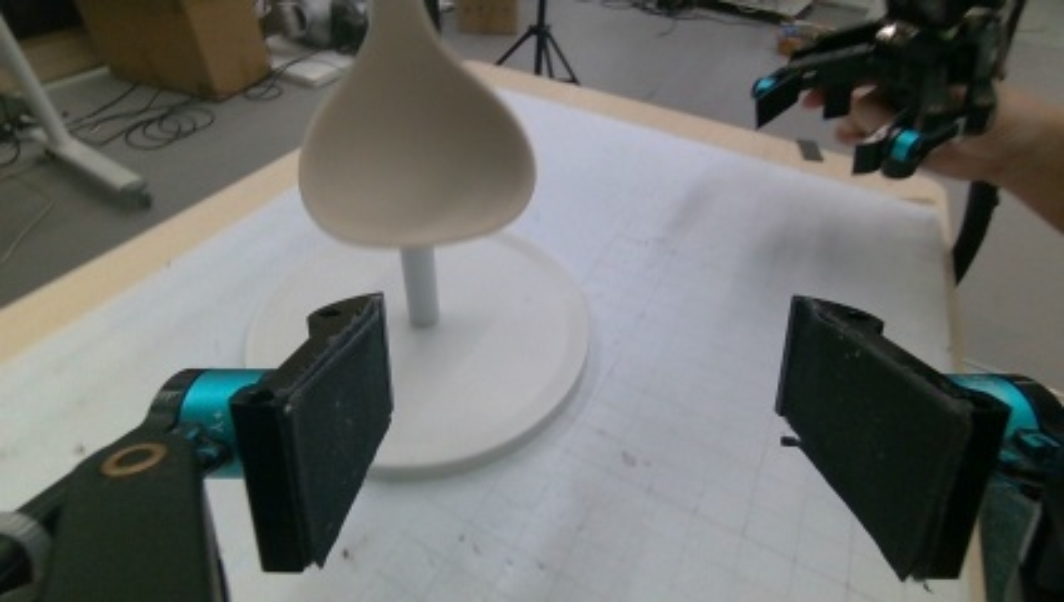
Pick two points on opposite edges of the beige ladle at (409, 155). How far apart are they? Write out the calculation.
Physical size ≈ 8.7 cm
Edge pixels: (330, 232), (482, 86)
Apparent size = √((482 − 330)² + (232 − 86)²) = 211 px
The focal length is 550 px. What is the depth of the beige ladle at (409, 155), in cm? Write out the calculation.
Distance = focal length × physical size / apparent size = 550 × 8.7 / 211 = 22.7 cm
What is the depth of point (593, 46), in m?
2.583
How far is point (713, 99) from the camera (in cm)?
222.6
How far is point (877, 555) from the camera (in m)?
0.261
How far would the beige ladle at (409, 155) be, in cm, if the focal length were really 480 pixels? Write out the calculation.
Distance = focal length × physical size / apparent size = 480 × 8.7 / 211 = 19.8 cm
